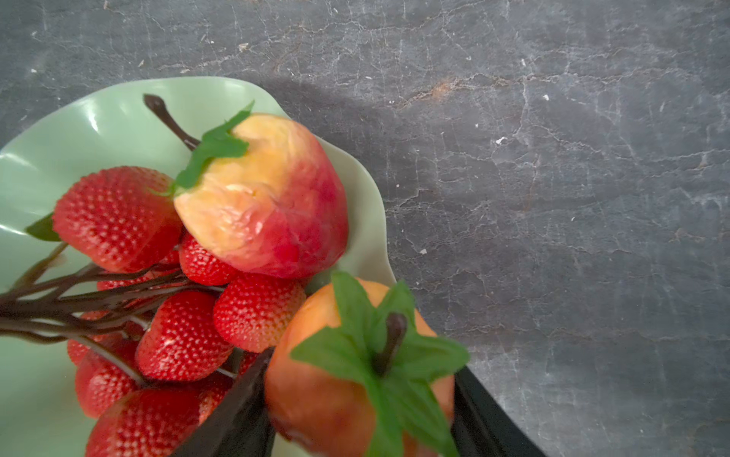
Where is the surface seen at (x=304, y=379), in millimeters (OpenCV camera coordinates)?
(-14, 40, 68)

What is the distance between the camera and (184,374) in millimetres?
111

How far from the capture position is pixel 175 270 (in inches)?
4.99

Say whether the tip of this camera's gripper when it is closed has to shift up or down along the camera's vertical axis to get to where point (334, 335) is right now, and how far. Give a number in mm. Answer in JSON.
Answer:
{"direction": "up", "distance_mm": 20}

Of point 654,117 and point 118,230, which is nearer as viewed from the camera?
point 118,230

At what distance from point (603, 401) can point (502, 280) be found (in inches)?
3.90

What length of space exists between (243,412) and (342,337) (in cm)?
3.3

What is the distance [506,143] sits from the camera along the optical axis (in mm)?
189

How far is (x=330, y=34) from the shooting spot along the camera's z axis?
0.196 metres

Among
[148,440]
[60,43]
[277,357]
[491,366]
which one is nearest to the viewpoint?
[277,357]

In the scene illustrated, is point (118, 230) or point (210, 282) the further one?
point (210, 282)

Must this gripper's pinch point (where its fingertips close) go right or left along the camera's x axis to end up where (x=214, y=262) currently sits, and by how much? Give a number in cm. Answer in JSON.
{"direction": "left", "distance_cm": 6.5}

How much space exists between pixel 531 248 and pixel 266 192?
0.604 feet

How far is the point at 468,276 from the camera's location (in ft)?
0.590

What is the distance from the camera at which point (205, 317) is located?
117 millimetres

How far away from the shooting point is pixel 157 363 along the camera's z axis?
108 millimetres

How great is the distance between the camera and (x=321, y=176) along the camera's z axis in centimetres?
9.9

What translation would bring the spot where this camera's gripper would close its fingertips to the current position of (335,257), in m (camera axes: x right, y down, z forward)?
(-0.010, -0.033, 0.026)

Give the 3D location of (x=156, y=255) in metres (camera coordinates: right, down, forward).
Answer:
(-0.081, 0.014, 0.102)

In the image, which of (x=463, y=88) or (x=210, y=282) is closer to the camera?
(x=210, y=282)

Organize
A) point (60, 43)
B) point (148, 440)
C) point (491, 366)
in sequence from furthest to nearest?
point (60, 43), point (491, 366), point (148, 440)

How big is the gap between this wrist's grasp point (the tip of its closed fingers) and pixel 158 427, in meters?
0.082

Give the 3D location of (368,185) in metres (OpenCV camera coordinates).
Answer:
(0.005, -0.015, 0.125)

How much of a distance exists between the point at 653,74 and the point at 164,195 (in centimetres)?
32.9

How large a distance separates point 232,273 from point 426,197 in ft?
0.433

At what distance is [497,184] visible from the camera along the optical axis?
0.610 feet

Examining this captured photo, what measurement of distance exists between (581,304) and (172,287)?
25.3 cm
